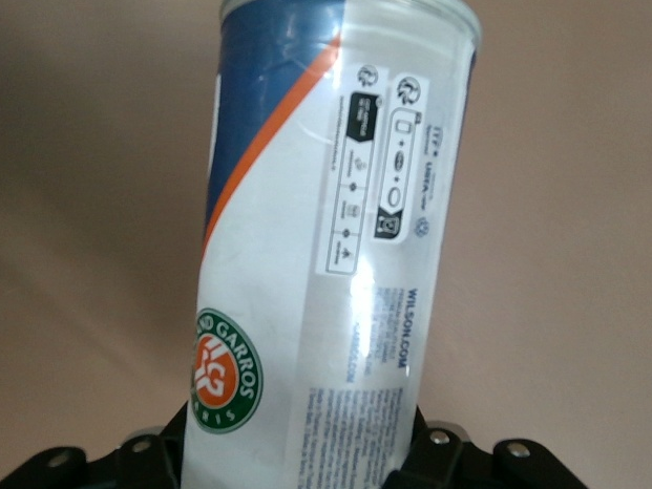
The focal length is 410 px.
Query: What's the 3D distance the can at (338, 256) to the point at (305, 358)? Use a full sentence.
Result: The can at (338, 256) and the point at (305, 358) are 2.5 centimeters apart.
Query: Identify the one closer to the camera: the point at (517, 200) or the can at (338, 256). Use a full sentence.
Result: For the point at (517, 200) versus the can at (338, 256), closer to the camera is the can at (338, 256).
Query: whether the point at (595, 73) is farther from the viewer than the point at (233, 13)
Result: yep
